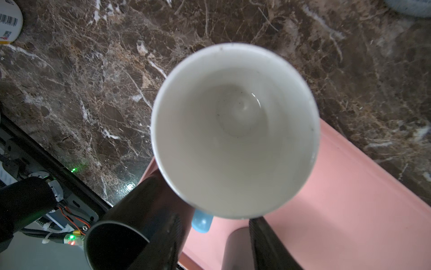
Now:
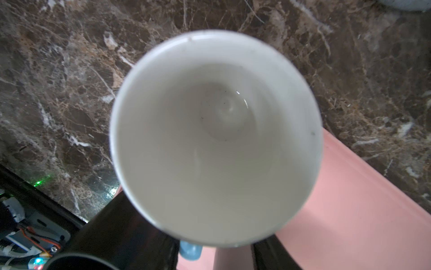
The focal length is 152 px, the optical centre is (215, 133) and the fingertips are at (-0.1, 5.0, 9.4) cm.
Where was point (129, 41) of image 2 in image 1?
[157, 48]
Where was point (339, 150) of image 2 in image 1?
[350, 151]
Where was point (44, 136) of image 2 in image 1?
[82, 128]
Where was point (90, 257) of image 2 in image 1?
[125, 225]
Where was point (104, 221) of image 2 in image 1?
[137, 195]
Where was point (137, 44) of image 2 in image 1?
[164, 51]
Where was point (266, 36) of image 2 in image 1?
[280, 43]
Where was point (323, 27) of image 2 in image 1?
[335, 34]
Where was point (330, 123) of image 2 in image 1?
[342, 125]
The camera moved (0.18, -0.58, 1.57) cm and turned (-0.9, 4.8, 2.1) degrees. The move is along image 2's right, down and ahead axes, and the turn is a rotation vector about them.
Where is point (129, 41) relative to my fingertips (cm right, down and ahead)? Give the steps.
In image 1: (157, 48)
Lens distortion: small
Without the rotation = (157, 48) rotated by (0.9, -4.8, -2.1) degrees = (138, 44)
Disparity in x = 138 - 129 = 9 px, too small to triangulate
Depth ≈ 15.4 cm
Right of the camera ≈ -8.8 cm
Down from the camera ≈ -8.8 cm
From the fingertips = (right, down, depth) - fingertips = (-8.8, -8.8, 15.4) - (-0.1, 5.0, 9.4) = (-8.7, -13.8, 6.0) cm
Between the fingers? no
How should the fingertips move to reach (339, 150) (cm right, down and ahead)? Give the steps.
In image 1: (350, 151)
Lens distortion: small
Without the rotation = (350, 151) rotated by (0.9, -4.8, -2.1) degrees = (329, 143)
Disparity in x = 329 - 339 = -10 px
Pixels from centre = 329 - 215 = 114 px
Depth = (focal length · move right - pixels from centre · move ahead) / disparity = (152 · 0.18 - 114 · 1.57) / (-10) = (27.36 - 178.98) / (-10) = -151.62 / (-10) = 15.2 cm
Right of the camera = (x - centre x) · depth / focal length = (339 - 215) · 15.2 / 152 = 12.4 cm
Down from the camera = (y - centre y) · depth / focal length = (150 - 133) · 15.2 / 152 = 1.7 cm
From the fingertips = (right, down, depth) - fingertips = (12.4, 1.7, 15.2) - (-0.1, 5.0, 9.4) = (12.5, -3.3, 5.8) cm
Between the fingers? no
